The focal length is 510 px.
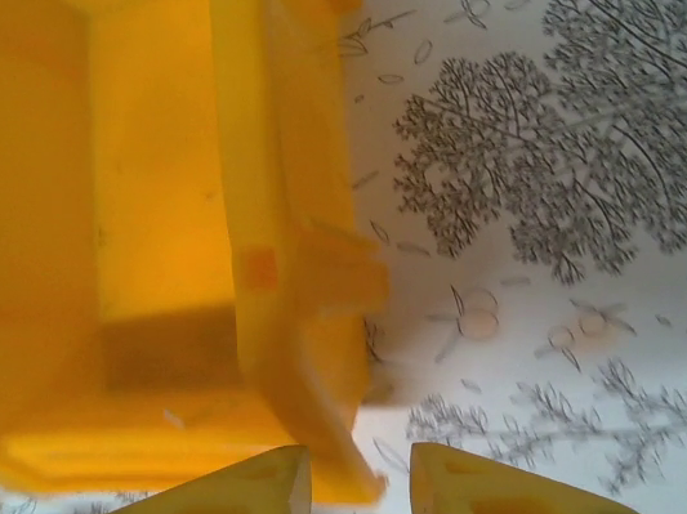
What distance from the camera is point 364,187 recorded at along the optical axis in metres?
0.158

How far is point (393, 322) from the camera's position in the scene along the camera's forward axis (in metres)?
0.152

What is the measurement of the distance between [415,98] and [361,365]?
3.24 inches

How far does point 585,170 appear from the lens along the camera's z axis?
137 millimetres

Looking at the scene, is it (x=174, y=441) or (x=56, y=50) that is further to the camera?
(x=56, y=50)

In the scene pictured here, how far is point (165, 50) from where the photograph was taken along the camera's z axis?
181 millimetres

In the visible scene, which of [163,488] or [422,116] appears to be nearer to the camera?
[163,488]

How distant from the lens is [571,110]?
0.139 m

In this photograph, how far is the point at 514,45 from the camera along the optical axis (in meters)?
0.146

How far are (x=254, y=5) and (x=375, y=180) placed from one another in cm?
7.9

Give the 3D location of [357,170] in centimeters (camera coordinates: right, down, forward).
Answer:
(0.5, -2.7, 15.9)

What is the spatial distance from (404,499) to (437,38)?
0.457 ft

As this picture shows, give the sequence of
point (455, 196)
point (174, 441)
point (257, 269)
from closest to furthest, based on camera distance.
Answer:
point (257, 269)
point (174, 441)
point (455, 196)

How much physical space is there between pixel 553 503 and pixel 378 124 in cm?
12.0

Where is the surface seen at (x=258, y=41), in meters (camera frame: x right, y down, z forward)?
(-0.014, -0.035, 0.083)

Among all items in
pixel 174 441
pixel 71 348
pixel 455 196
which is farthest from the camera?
pixel 71 348

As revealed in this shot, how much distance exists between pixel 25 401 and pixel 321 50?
5.34 inches

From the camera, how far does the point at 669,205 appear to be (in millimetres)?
130

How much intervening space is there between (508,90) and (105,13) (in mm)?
151

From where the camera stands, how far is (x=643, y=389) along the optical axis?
129 millimetres

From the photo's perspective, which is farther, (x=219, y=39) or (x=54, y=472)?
(x=54, y=472)

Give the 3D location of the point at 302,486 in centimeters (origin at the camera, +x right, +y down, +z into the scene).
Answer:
(-0.7, 3.8, 8.2)

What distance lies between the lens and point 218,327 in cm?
16.9
